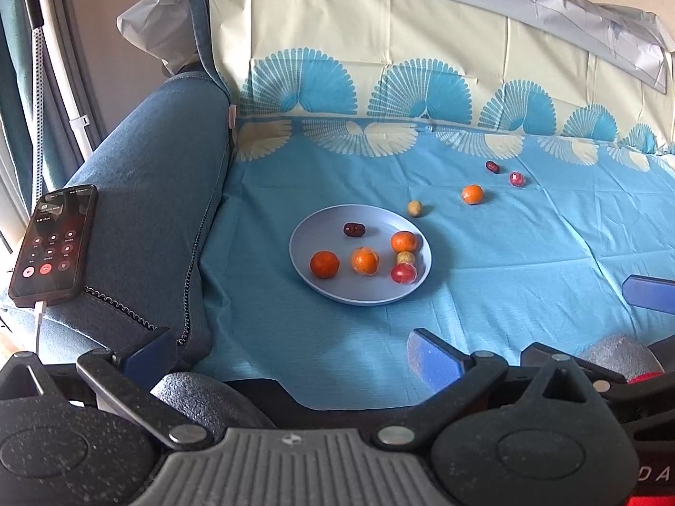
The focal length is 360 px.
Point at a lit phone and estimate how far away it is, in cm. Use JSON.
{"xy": [53, 247], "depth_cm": 27.9}
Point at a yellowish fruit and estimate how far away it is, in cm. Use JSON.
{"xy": [415, 207], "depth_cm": 56.6}
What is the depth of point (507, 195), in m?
0.598
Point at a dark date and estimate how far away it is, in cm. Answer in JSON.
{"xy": [491, 166], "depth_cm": 65.0}
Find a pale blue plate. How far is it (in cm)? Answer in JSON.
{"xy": [328, 289], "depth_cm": 44.9}
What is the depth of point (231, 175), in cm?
69.0
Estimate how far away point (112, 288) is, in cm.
28.8
